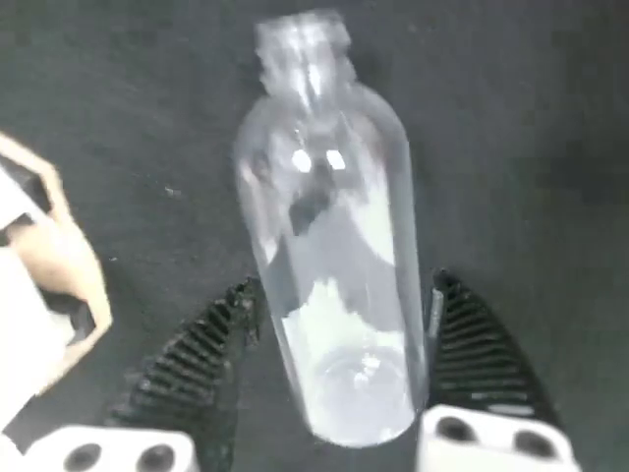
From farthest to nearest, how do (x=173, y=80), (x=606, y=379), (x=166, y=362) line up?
(x=606, y=379)
(x=173, y=80)
(x=166, y=362)

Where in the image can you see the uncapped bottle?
(330, 236)

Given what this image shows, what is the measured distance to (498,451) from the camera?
7.4 cm

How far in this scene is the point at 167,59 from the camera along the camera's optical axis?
123 millimetres

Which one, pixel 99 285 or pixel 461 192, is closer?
pixel 461 192

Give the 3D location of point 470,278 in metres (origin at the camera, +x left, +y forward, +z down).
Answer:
(-0.052, 0.144, 0.016)

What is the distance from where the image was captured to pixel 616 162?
120mm

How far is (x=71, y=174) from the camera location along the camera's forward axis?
5.66 inches

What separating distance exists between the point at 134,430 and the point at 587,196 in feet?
0.416

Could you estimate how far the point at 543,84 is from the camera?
0.371 ft

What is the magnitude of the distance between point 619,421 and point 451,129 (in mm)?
131

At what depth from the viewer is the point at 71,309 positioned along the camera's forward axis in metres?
0.173

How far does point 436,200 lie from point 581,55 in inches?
1.96

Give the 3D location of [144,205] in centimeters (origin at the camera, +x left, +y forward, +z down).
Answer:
(5.3, 14.5, -0.8)

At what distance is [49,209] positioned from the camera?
154 mm

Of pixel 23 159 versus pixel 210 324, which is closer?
pixel 210 324

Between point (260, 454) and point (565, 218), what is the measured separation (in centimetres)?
15.5

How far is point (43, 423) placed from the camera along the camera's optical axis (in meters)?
0.205
